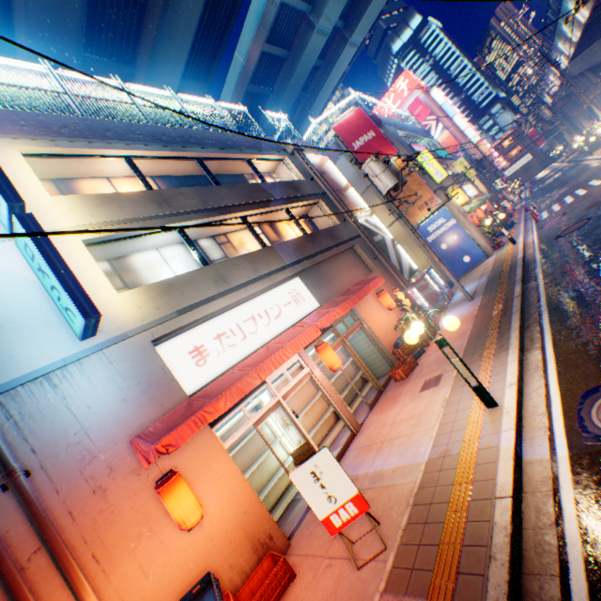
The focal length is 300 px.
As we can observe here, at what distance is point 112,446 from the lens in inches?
218

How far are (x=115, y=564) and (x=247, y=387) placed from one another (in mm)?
3437

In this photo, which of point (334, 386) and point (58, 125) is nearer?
point (58, 125)

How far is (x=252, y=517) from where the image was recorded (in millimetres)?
6242

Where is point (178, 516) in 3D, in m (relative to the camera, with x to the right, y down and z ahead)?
(-2.04, 3.62, 5.03)

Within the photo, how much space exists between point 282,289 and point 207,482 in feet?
20.6

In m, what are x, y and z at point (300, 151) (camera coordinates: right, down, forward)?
(-0.03, -8.16, 16.47)

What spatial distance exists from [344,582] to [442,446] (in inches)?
113

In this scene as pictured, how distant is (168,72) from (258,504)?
27.3 meters

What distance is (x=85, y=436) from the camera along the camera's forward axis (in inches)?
212

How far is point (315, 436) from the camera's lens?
10312mm

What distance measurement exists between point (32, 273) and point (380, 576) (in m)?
8.30

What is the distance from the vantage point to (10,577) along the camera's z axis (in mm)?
3941

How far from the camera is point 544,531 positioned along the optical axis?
357 centimetres

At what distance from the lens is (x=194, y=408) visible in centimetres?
618

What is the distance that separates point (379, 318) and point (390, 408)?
4596 millimetres

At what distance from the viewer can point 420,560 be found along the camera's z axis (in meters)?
4.08

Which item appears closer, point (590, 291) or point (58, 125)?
point (590, 291)

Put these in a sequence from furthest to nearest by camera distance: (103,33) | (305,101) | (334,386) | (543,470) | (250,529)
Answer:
(305,101)
(103,33)
(334,386)
(250,529)
(543,470)

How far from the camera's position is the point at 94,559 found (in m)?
4.69

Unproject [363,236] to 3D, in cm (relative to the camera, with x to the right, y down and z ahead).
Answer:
(328, -333, 1555)

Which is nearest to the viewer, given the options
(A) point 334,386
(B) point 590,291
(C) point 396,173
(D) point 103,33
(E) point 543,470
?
(E) point 543,470

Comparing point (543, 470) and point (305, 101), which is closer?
point (543, 470)
